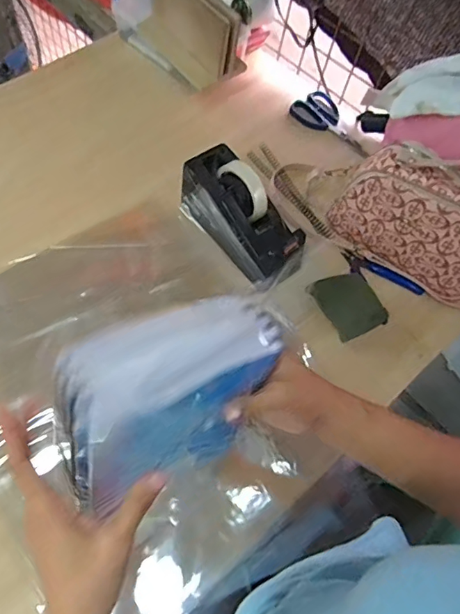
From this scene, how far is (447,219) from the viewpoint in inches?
24.46

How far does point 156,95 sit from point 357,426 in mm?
687

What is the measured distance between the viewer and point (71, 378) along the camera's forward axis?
287mm

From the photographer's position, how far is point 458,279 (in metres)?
0.690

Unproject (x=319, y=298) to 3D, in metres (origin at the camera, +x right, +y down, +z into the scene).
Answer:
(0.128, -0.013, 0.706)

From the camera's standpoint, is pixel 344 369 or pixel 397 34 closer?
pixel 344 369

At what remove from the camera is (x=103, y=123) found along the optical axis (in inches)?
31.97

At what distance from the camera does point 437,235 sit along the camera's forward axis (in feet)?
2.119

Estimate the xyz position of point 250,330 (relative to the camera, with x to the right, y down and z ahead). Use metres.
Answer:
(0.014, 0.017, 0.349)

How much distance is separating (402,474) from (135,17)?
2.891 feet

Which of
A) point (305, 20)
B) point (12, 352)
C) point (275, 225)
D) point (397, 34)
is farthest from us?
point (305, 20)

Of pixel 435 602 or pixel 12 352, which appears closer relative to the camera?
pixel 435 602

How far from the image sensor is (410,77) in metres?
0.728

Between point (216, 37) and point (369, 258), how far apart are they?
1.411 feet

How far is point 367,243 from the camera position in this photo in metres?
0.734

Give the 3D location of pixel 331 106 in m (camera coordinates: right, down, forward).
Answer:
(0.189, -0.379, 0.905)

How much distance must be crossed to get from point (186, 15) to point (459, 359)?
0.855m

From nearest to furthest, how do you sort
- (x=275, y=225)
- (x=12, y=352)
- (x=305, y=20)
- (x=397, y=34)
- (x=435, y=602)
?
(x=435, y=602) → (x=12, y=352) → (x=275, y=225) → (x=397, y=34) → (x=305, y=20)

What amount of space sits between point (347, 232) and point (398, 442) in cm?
40.5

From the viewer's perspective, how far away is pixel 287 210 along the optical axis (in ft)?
2.561

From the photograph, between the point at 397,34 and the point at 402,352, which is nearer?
the point at 402,352

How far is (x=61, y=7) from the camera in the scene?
1450mm

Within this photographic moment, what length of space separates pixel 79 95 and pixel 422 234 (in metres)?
0.630
